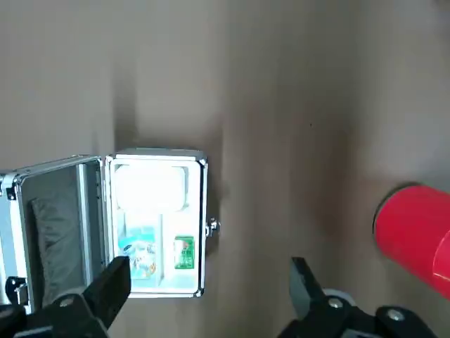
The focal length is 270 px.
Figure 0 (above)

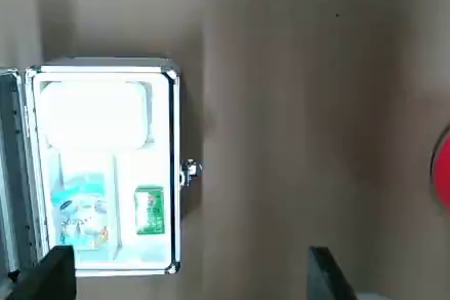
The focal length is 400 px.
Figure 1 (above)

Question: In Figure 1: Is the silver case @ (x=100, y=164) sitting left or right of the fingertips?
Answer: Left.

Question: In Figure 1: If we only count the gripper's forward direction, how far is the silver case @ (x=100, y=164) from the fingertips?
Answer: 31 cm.

